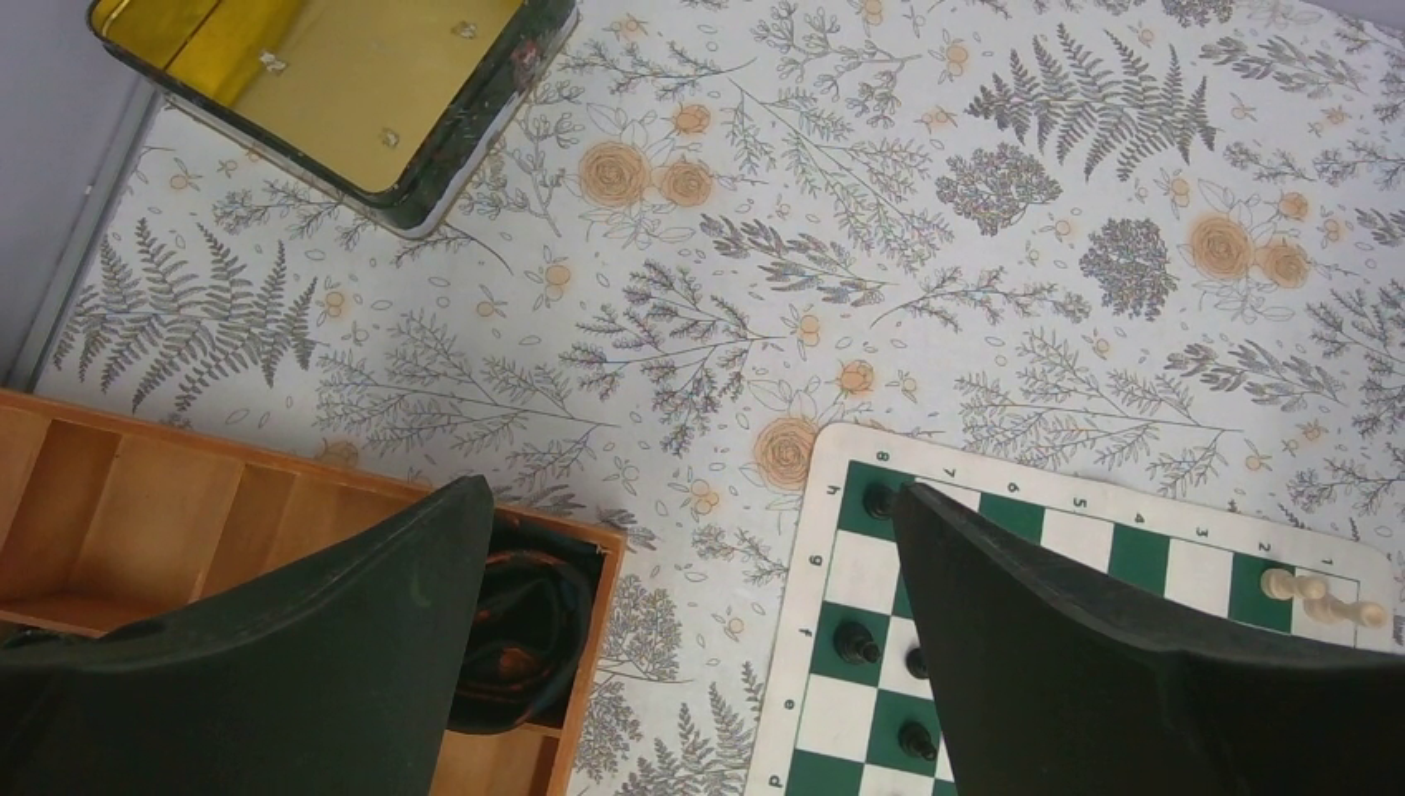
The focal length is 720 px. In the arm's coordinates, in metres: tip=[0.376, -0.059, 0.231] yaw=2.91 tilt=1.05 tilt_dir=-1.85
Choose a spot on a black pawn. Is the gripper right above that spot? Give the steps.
Black pawn: pixel (855, 645)
Where the gripper would land: (662, 516)
Offset right in the image ≈ 0.096 m
Offset up in the image ≈ -0.063 m
Image right, in the arm's axes = (cos(yaw), sin(yaw)) = (cos(2.91), sin(2.91)) = (-0.973, 0.230)
Image up, in the arm's axes = (-sin(yaw), cos(yaw)) = (-0.230, -0.973)
Move = offset right × image right + offset up × image up = 0.096 × (-0.973, 0.230) + (-0.063) × (-0.230, -0.973) = (-0.079, 0.083) m
Target = tip + move = (0.376, -0.059) + (-0.079, 0.083) = (0.297, 0.024) m
Length of the move = √((-0.079)² + 0.083²) = 0.115 m
Lined up (within 0.02 m)? 0.115 ≥ 0.02, so no
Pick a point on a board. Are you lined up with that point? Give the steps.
Board: pixel (1187, 551)
Where the gripper would land: (662, 516)
Offset right in the image ≈ 0.288 m
Offset up in the image ≈ -0.018 m
Image right, in the arm's axes = (cos(yaw), sin(yaw)) = (cos(2.91), sin(2.91)) = (-0.973, 0.230)
Image up, in the arm's axes = (-sin(yaw), cos(yaw)) = (-0.230, -0.973)
Move = offset right × image right + offset up × image up = 0.288 × (-0.973, 0.230) + (-0.018) × (-0.230, -0.973) = (-0.276, 0.084) m
Target = tip + move = (0.376, -0.059) + (-0.276, 0.084) = (0.100, 0.025) m
Length of the move = √((-0.276)² + 0.084²) = 0.288 m
Lined up (within 0.02 m)? 0.288 ≥ 0.02, so no
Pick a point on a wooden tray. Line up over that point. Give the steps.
Wooden tray: pixel (153, 513)
Where the gripper would land: (662, 516)
Offset right in the image ≈ -0.251 m
Offset up in the image ≈ 0.000 m
Image right, in the arm's axes = (cos(yaw), sin(yaw)) = (cos(2.91), sin(2.91)) = (-0.973, 0.230)
Image up, in the arm's axes = (-sin(yaw), cos(yaw)) = (-0.230, -0.973)
Move = offset right × image right + offset up × image up = -0.251 × (-0.973, 0.230) + 0.000 × (-0.230, -0.973) = (0.244, -0.058) m
Target = tip + move = (0.376, -0.059) + (0.244, -0.058) = (0.620, -0.117) m
Length of the move = √(0.244² + (-0.058)²) = 0.251 m
Lined up already (within 0.02 m)? 0.251 ≥ 0.02, so no
